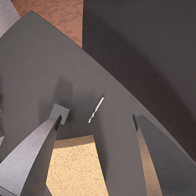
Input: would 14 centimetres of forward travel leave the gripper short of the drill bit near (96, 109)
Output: no
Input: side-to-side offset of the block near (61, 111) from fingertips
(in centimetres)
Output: My estimate is 6.3 centimetres left.
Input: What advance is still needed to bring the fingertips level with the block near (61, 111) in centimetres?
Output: The block near (61, 111) is 5.9 centimetres ahead.
